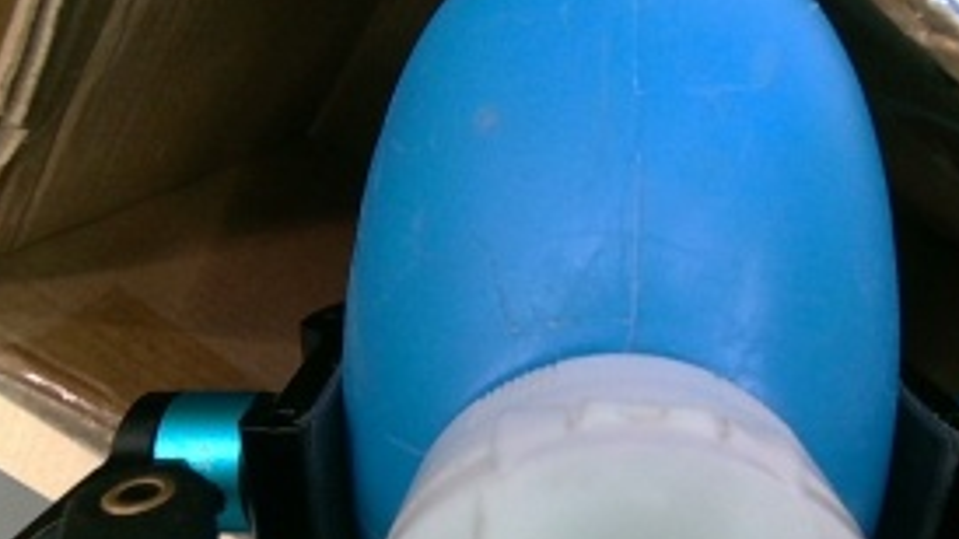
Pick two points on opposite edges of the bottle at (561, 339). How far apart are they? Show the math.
Physical size: about 5.9 cm
Edges: (347, 344), (892, 332)
Size in pixels = sqrt((892 - 347)^2 + (344 - 332)^2) = 545 px
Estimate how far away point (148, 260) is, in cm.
12.8
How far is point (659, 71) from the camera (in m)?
0.077
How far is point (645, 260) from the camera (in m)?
0.073
